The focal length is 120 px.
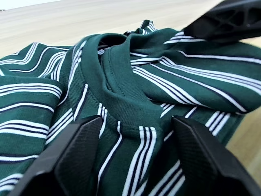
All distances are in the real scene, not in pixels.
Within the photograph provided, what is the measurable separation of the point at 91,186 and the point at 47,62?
14.0cm

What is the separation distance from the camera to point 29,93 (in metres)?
0.097

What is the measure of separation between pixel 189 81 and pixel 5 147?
133 millimetres

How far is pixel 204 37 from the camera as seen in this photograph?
103mm

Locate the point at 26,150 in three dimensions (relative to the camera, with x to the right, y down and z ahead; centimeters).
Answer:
(-6.8, 2.8, 7.8)

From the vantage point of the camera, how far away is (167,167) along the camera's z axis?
0.261 feet

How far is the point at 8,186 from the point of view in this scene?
6.3 centimetres

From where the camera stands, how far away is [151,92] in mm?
103

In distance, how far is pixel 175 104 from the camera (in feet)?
0.327

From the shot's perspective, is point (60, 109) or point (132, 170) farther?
point (60, 109)

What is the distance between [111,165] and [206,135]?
59 millimetres

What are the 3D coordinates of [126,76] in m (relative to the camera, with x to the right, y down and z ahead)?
(-0.005, -0.025, 0.104)

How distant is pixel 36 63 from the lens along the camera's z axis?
141 mm

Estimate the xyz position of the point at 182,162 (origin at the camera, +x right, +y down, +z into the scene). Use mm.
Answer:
(30, 34, 75)

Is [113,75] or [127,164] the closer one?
[127,164]

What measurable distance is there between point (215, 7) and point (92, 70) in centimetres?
10.8

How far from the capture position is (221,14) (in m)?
0.090

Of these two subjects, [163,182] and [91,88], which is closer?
[163,182]

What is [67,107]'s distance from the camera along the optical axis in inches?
4.38

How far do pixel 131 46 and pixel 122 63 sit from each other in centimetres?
3.5

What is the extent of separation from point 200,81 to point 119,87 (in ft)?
0.209
